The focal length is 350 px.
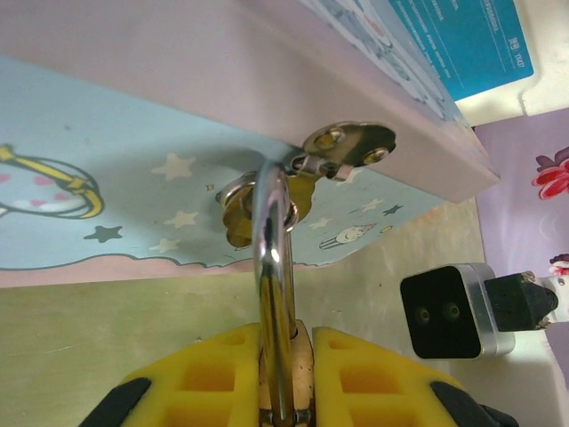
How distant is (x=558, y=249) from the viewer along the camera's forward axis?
53.1 centimetres

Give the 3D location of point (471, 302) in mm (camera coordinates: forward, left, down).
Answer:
(152, -82, 39)

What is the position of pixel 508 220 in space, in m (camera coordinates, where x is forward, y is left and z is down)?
(0.579, -0.375, 0.012)

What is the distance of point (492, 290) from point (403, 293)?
0.04 meters

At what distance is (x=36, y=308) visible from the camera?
10.6 cm

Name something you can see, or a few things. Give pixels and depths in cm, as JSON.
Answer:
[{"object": "brass padlock", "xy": [300, 369], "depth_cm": 7.5}]

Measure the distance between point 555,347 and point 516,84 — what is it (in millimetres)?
437

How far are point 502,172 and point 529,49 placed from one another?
0.38m

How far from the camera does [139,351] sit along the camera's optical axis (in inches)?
4.99

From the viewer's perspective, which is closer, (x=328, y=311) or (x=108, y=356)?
(x=108, y=356)

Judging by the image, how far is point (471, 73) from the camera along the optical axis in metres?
0.30

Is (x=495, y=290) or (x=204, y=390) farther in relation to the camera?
(x=495, y=290)

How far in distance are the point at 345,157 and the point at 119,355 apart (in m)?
0.11

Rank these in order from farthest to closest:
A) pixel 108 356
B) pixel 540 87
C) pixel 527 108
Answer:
1. pixel 527 108
2. pixel 540 87
3. pixel 108 356

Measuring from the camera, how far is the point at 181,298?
143 millimetres

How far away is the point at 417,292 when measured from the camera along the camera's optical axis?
0.18 metres

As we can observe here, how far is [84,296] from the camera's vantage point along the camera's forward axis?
0.12 m

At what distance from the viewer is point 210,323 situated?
0.496ft
